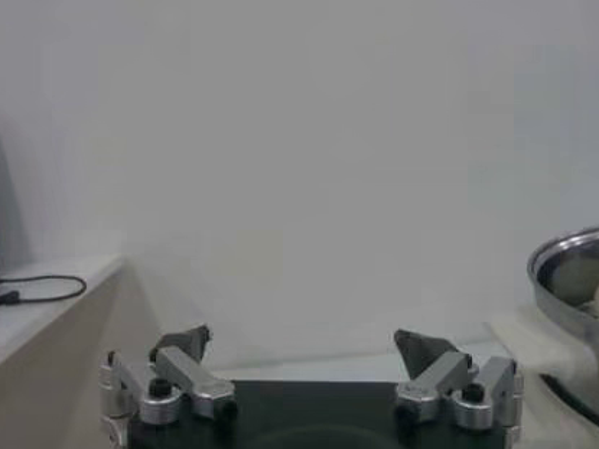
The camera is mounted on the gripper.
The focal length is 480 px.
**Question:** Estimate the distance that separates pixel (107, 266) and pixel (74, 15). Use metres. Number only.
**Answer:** 0.356

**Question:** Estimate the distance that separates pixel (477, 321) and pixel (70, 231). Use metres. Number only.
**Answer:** 0.629

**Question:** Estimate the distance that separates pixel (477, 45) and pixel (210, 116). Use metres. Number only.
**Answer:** 0.379

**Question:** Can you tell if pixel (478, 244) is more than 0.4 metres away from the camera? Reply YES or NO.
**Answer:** YES

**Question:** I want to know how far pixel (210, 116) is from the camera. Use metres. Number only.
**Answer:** 0.672

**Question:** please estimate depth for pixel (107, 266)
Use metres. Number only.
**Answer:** 0.660

